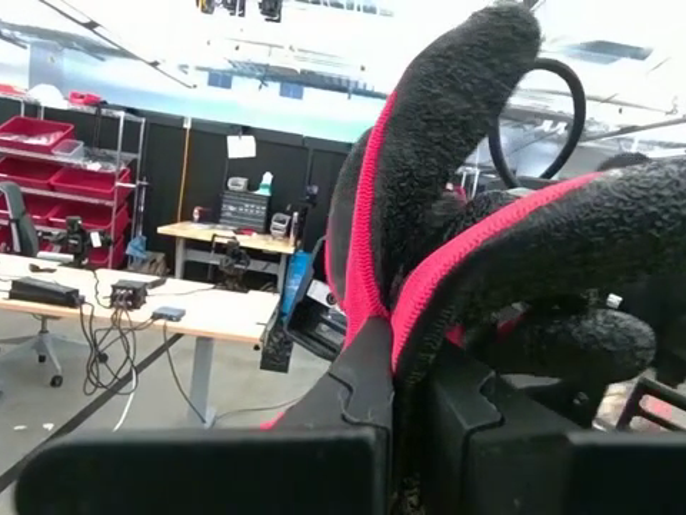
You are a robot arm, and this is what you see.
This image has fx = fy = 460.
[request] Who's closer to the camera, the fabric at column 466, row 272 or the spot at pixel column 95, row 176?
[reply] Pretty sure it's the fabric at column 466, row 272.
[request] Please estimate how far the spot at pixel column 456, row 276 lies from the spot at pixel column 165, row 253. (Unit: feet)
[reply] Around 15.7 feet.
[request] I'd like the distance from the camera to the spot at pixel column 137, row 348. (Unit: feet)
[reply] Estimated at 10.8 feet.
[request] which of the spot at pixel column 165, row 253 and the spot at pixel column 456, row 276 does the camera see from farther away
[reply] The spot at pixel column 165, row 253 lies farther out.
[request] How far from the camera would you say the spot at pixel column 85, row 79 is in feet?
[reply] I'd say 15.4 feet.
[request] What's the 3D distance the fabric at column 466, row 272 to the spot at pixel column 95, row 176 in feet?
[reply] Just about 16.5 feet.
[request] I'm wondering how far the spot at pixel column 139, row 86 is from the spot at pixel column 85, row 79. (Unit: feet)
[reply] They're about 1.7 feet apart.
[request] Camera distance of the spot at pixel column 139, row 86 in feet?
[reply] That's 15.6 feet.
